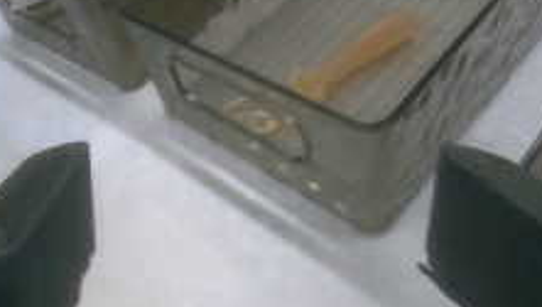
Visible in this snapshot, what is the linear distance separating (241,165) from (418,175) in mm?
89

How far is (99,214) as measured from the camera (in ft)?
0.904

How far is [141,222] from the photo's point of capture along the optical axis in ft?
0.885

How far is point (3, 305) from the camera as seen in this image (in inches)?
2.42

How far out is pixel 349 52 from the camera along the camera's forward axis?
30.1 centimetres

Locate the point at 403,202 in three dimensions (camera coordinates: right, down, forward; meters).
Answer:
(0.058, 0.022, 0.245)

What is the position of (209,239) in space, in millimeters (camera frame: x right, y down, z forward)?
(-30, 41, 257)

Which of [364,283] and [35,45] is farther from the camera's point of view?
[35,45]

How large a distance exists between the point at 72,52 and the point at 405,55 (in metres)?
0.211

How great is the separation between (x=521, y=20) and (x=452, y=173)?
19.8 cm

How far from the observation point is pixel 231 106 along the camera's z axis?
0.248m

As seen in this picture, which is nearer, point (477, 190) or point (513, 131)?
point (477, 190)

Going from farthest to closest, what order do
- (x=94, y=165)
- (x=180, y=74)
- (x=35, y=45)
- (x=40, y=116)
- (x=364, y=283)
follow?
1. (x=35, y=45)
2. (x=40, y=116)
3. (x=94, y=165)
4. (x=180, y=74)
5. (x=364, y=283)

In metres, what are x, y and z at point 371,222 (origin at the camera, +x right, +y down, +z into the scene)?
(0.043, 0.030, 0.238)

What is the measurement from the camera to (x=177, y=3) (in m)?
0.288

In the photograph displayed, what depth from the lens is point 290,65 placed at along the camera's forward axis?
323 mm

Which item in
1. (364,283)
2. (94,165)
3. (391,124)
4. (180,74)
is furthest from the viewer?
(94,165)

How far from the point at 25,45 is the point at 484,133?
0.317 metres

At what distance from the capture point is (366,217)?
0.236 m

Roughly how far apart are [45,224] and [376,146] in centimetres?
14.1

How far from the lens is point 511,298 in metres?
0.080

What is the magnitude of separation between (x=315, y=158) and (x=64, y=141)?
16.8cm

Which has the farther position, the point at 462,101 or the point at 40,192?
the point at 462,101
